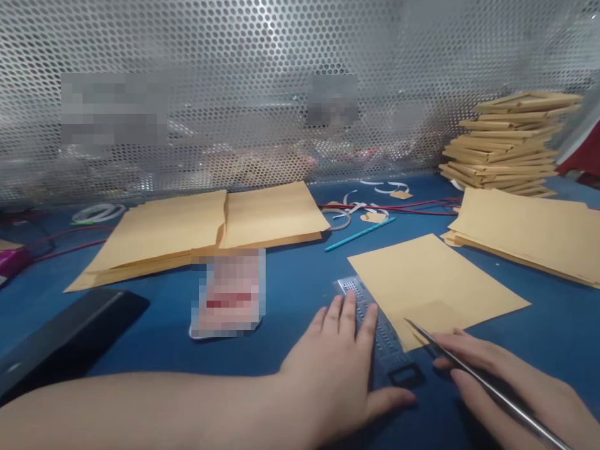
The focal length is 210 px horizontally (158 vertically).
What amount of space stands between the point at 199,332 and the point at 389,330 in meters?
0.227

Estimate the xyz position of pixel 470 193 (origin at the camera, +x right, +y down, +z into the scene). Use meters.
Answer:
(0.367, -0.091, 0.390)

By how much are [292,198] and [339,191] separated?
5.13 inches

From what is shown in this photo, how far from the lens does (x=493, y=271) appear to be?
269 mm

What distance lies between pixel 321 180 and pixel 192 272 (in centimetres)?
43.0

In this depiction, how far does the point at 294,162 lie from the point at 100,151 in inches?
25.46

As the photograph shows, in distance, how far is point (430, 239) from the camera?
13.43 inches

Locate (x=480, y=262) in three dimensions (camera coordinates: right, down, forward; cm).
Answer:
(28.3, 7.8, 28.6)

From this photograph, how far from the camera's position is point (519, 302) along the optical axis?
227 mm

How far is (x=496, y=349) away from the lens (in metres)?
0.151

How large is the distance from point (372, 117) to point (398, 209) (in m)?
0.765

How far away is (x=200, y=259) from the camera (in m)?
0.372

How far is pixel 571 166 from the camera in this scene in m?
1.252

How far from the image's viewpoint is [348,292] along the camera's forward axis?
0.284m

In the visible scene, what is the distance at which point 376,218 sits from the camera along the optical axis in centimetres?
41.7

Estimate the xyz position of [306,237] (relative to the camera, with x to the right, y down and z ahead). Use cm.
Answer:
(1.4, 3.0, 38.4)

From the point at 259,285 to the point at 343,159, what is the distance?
1.783 feet

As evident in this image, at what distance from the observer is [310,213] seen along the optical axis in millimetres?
460
